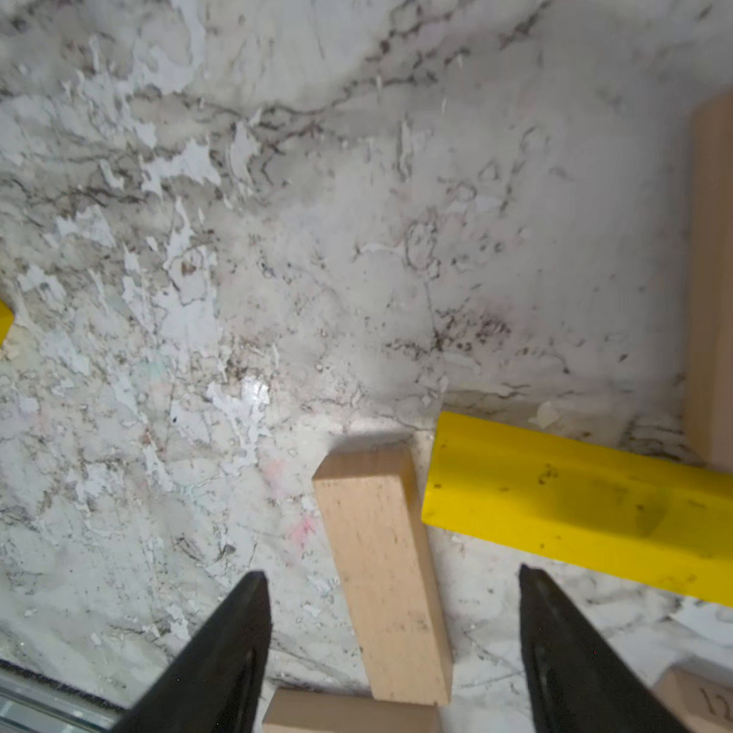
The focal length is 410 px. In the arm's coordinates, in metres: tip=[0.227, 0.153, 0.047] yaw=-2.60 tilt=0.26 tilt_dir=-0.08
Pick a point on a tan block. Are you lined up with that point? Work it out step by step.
Tan block: at (385, 571)
Where the gripper would land: (407, 511)
Gap right in the picture ≈ -0.007 m
Gap up in the picture ≈ -0.023 m
Picture right, in the arm's axes = (cos(yaw), sin(yaw)) = (cos(-2.60), sin(-2.60)) = (-0.857, -0.516)
Picture up, in the arm's axes = (-sin(yaw), cos(yaw)) = (0.516, -0.857)
Move = gap right · picture right + gap up · picture up = -0.007 · (-0.857, -0.516) + (-0.023) · (0.516, -0.857) = (-0.006, 0.023) m
Target = tip + move = (0.227, 0.153) + (-0.006, 0.023) = (0.221, 0.176) m
Distance to move = √((-0.006)² + 0.023²) = 0.024 m
Lined up (within 0.02 m)? 0.024 ≥ 0.02, so no
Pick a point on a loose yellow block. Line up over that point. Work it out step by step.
Loose yellow block: at (607, 514)
Where the gripper would land: (407, 511)
Gap right in the picture ≈ 0.053 m
Gap up in the picture ≈ 0.009 m
Picture right, in the arm's axes = (cos(yaw), sin(yaw)) = (cos(-2.60), sin(-2.60)) = (-0.857, -0.516)
Picture up, in the arm's axes = (-sin(yaw), cos(yaw)) = (0.516, -0.857)
Move = gap right · picture right + gap up · picture up = 0.053 · (-0.857, -0.516) + 0.009 · (0.516, -0.857) = (-0.041, -0.035) m
Target = tip + move = (0.227, 0.153) + (-0.041, -0.035) = (0.186, 0.118) m
Distance to move = √((-0.041)² + (-0.035)²) = 0.054 m
Lined up to begin with (within 0.02 m)? 0.054 ≥ 0.02, so no
